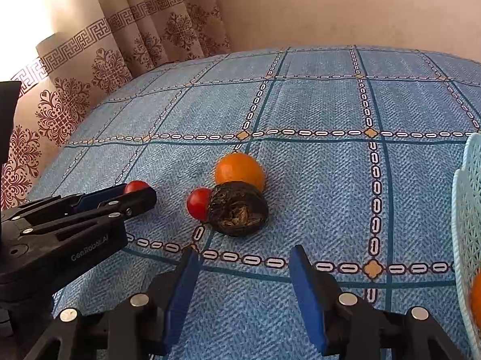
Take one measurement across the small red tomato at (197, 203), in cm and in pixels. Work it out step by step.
True size ≈ 2.4 cm
Edges: (195, 219), (200, 187)
Size in pixels = sqrt((200 - 195)^2 + (219 - 187)^2) = 32 px
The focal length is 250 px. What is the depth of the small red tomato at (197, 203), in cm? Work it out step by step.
Distance = focal length * true size / size in pixels = 250 * 2.4 / 32 = 18.8 cm
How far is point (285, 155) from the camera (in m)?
0.22
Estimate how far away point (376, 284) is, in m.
0.13
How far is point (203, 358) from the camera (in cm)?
12.4
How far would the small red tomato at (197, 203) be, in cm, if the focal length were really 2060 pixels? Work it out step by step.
Distance = focal length * true size / size in pixels = 2060 * 2.4 / 32 = 154.5 cm
